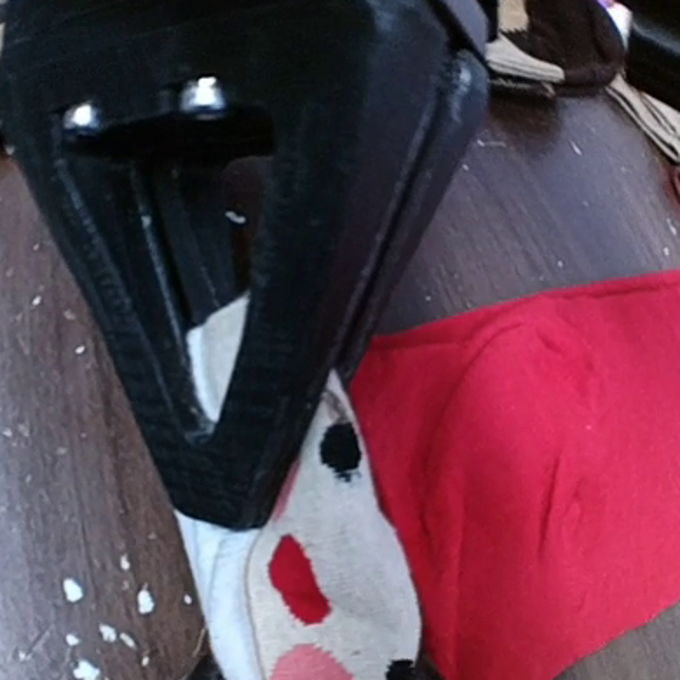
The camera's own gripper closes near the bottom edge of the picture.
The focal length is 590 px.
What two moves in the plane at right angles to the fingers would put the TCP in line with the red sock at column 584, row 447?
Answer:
right: 6.2 centimeters, up: 2.0 centimeters
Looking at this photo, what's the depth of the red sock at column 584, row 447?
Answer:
12.3 centimeters
